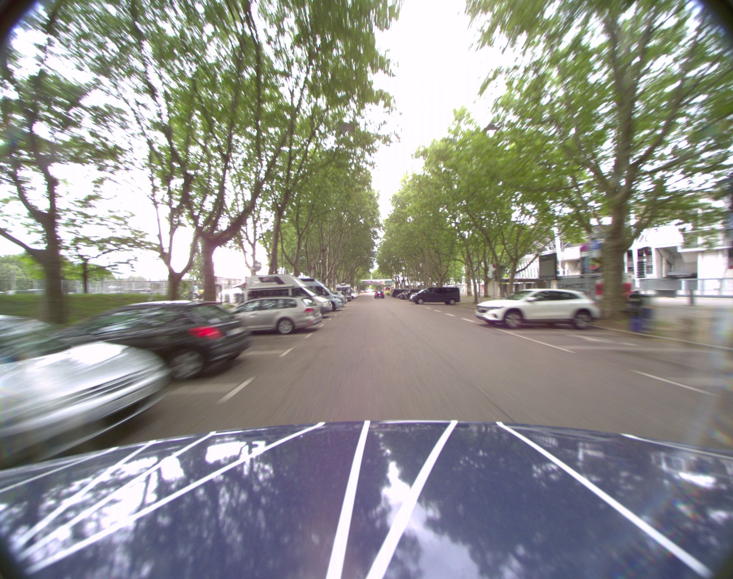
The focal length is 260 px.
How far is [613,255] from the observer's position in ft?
37.9

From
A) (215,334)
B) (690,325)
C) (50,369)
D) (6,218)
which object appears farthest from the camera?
(6,218)

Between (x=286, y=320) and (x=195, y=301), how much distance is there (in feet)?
69.7

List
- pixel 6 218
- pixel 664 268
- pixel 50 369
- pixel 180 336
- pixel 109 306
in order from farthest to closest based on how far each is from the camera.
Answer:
pixel 664 268 → pixel 6 218 → pixel 109 306 → pixel 180 336 → pixel 50 369

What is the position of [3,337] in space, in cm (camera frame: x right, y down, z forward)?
(-448, 55, 316)

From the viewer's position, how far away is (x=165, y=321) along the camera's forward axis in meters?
4.84

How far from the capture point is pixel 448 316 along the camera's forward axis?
15.4 meters

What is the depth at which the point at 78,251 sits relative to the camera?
23.2 m

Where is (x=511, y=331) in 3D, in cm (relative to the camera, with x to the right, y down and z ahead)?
(547, 149, 977)

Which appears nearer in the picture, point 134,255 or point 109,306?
point 109,306

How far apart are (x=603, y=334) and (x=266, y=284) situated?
51.0 ft

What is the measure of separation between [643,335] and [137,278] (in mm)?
36377

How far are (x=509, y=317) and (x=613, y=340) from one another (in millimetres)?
3116

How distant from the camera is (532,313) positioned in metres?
9.87

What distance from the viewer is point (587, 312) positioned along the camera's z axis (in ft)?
32.8

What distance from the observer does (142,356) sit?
179 inches

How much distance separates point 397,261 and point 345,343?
66.1 metres

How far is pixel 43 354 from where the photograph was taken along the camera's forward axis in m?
3.26

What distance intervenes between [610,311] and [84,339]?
17517 millimetres

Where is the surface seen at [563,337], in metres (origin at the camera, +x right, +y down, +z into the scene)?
(6.69, 1.55, 8.81)

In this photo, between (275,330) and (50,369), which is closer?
(50,369)

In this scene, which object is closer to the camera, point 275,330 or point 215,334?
point 215,334

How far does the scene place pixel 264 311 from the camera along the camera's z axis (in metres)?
9.87
